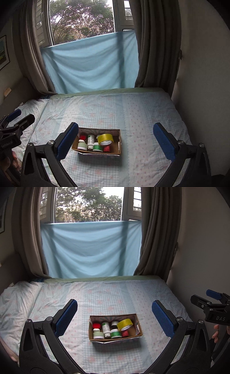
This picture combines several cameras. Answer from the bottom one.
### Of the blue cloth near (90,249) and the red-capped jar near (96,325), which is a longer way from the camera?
blue cloth

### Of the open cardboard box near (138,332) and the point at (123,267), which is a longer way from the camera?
point at (123,267)

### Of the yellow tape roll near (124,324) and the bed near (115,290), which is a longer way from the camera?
bed

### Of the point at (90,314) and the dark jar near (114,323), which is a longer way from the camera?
point at (90,314)

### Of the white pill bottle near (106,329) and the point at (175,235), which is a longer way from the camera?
point at (175,235)

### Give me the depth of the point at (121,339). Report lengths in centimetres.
40.2

